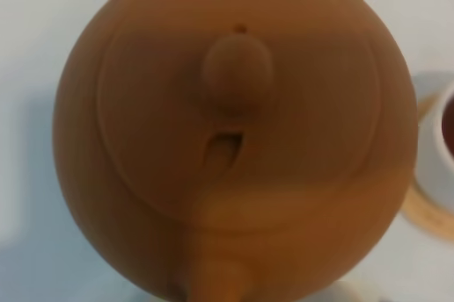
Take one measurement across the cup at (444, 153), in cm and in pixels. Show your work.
Real size ≈ 4.6 cm
Endpoints: (444, 89), (444, 208)
Size in pixels = 208 - 89 = 119 px
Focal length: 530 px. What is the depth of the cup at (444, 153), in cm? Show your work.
Distance from the camera = focal length · real size / size in pixels = 530 · 4.6 / 119 = 20.5 cm
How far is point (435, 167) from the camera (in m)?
0.199
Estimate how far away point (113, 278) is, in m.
0.240
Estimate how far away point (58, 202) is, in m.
0.250
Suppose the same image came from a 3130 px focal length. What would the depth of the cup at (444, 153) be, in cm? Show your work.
Distance from the camera = focal length · real size / size in pixels = 3130 · 4.6 / 119 = 121.0 cm
